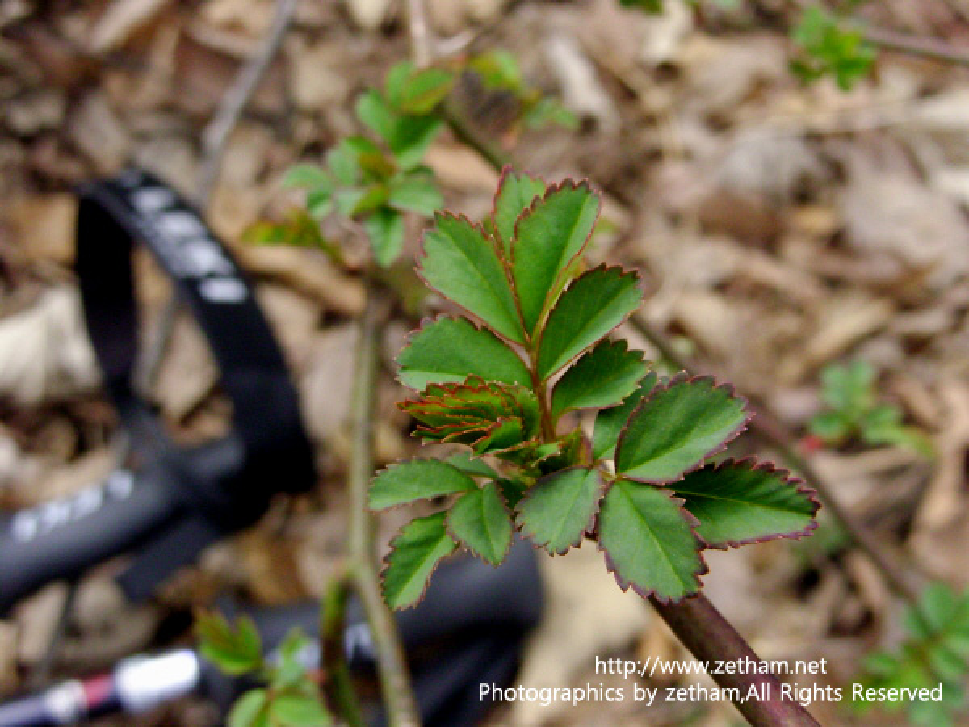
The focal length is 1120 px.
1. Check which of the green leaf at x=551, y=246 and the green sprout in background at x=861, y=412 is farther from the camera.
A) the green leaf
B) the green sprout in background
B
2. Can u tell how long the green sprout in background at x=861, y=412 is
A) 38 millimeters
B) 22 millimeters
A
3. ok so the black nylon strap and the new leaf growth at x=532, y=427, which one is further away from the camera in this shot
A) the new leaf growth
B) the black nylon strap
B
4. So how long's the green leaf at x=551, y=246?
20 millimeters.
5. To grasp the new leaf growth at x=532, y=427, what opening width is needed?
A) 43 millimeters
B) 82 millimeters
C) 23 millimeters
A
